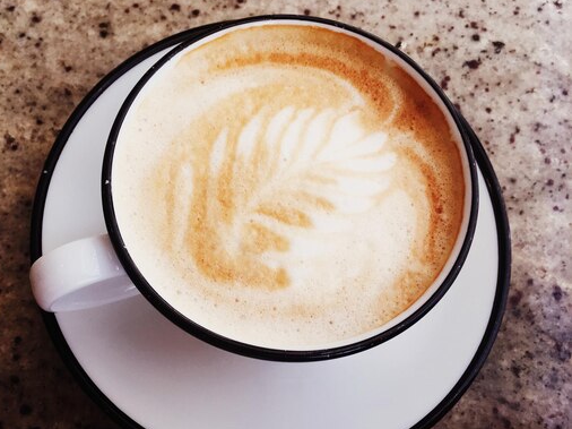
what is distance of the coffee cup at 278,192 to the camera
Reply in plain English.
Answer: The coffee cup at 278,192 has a depth from the camera of 298 mm.
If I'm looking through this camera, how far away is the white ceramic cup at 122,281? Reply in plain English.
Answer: The white ceramic cup at 122,281 sits 298 mm from the camera.
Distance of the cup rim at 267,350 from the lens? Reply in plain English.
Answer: Along the camera's viewing axis, the cup rim at 267,350 is 272 mm out.
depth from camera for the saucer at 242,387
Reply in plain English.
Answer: Looking through the camera, the saucer at 242,387 is about 308 mm away.
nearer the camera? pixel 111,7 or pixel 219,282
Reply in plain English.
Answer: For pixel 111,7 versus pixel 219,282, closer to the camera is pixel 219,282.
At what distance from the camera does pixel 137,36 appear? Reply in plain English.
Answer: The estimated depth of pixel 137,36 from the camera is 380 mm.
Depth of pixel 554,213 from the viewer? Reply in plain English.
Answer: The camera sees pixel 554,213 at a depth of 361 mm.
